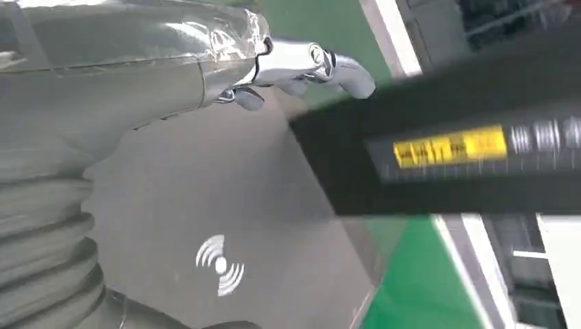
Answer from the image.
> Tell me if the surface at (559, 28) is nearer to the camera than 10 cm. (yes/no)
No.
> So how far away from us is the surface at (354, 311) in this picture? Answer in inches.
Approximately 17.3 in.
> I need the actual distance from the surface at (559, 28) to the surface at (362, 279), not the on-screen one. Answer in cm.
Roughly 38.4 cm.
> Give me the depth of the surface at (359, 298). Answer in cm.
That's 45.1 cm.
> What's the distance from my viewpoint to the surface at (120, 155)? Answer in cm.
Maybe 23.3 cm.
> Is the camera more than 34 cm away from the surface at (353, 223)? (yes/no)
Yes.
